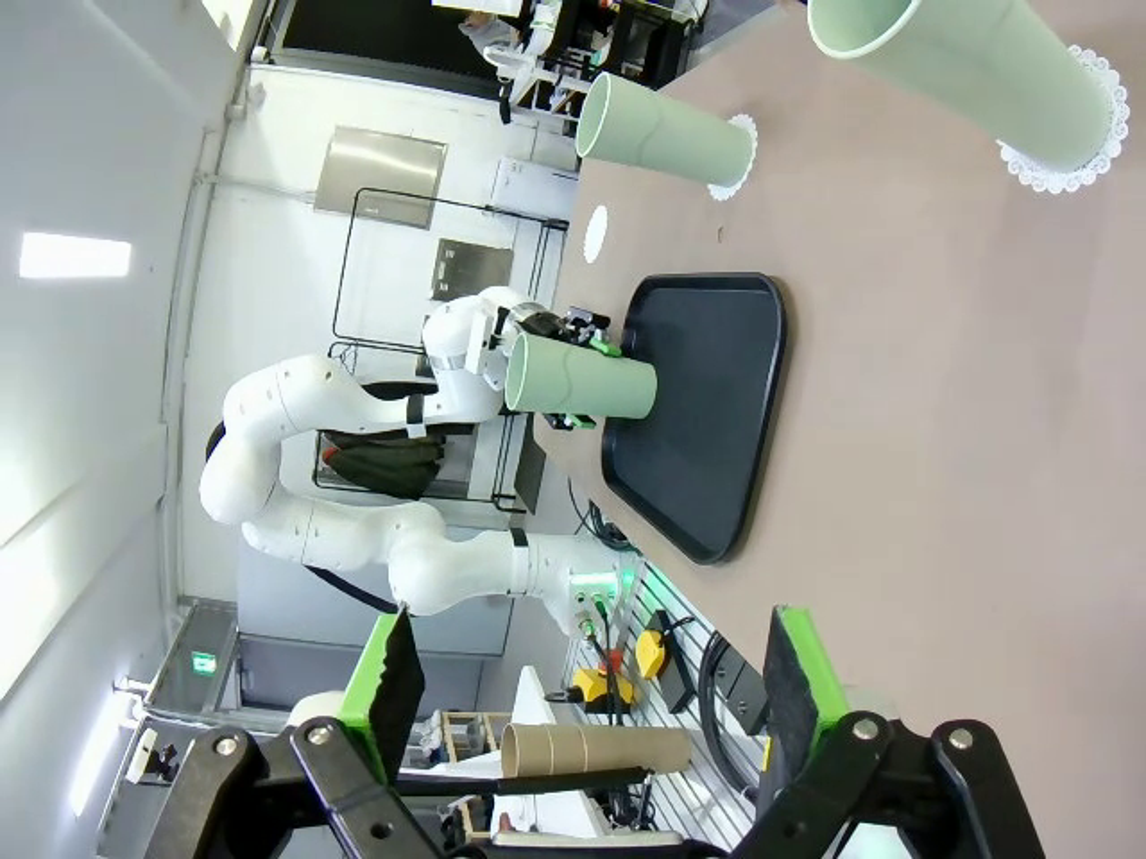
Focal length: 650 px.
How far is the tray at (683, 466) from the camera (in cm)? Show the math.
Physical span ≈ 26.6 cm
Edges: (665, 536), (717, 274)
Span in pixels = √((717 - 665)² + (536 - 274)²) = 267 px
Depth = focal length · physical span / span in pixels = 650 · 26.6 / 267 = 64.8 cm
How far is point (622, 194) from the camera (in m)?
0.910
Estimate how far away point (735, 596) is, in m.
0.534
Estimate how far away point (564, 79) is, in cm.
282.9
